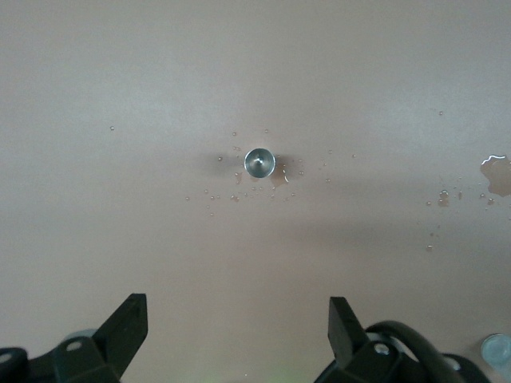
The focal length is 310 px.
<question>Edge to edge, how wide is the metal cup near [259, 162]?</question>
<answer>Close to 5.0 cm.</answer>
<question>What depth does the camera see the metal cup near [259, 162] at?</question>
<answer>The metal cup near [259, 162] sits about 50.3 cm away.</answer>
